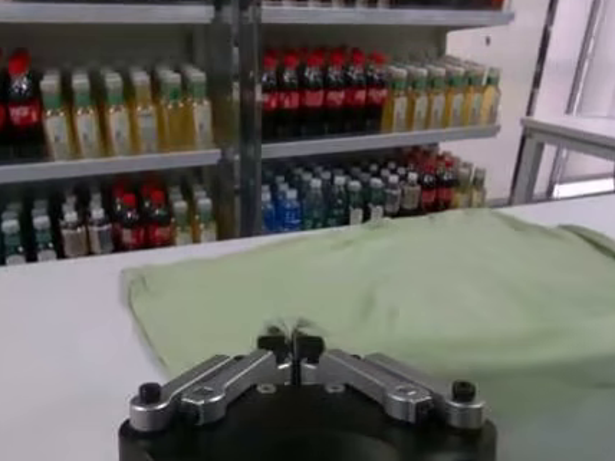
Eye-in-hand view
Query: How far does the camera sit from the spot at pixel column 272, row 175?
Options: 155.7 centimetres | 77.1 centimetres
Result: 155.7 centimetres
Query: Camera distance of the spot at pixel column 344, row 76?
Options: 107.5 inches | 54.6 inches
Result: 54.6 inches
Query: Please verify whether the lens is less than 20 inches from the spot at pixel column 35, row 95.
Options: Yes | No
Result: No
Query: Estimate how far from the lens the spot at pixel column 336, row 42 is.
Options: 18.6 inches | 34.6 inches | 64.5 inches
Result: 64.5 inches
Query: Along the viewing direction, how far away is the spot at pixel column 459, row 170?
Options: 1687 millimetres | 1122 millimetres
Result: 1687 millimetres
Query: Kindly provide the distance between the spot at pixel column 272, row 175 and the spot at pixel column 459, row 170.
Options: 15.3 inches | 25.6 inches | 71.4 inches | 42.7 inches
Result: 25.6 inches
